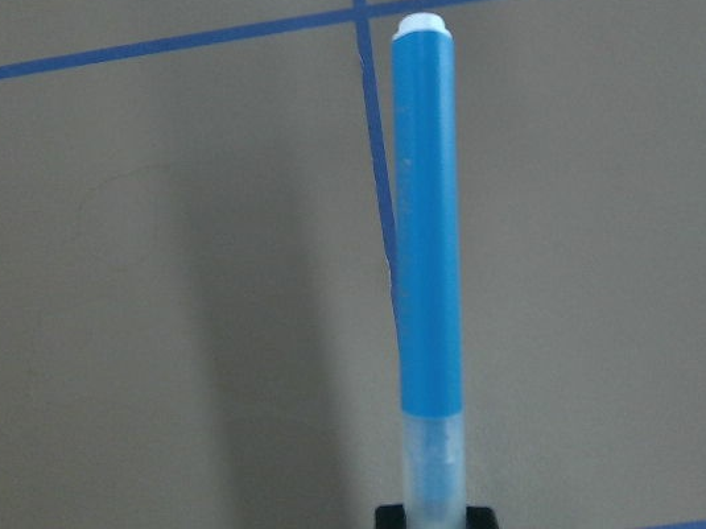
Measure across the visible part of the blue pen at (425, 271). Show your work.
Real span: about 1.4 cm
Opposite edges: (398, 272), (458, 270)
Apparent span = sqrt((458 - 398)^2 + (272 - 270)^2) = 60 px
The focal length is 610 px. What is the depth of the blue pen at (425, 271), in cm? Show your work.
Depth = focal length * real span / apparent span = 610 * 1.4 / 60 = 14.2 cm
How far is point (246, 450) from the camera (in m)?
0.445
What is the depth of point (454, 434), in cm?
14.8
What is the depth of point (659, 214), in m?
0.429
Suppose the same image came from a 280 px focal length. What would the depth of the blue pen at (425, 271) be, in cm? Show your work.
Depth = focal length * real span / apparent span = 280 * 1.4 / 60 = 6.5 cm
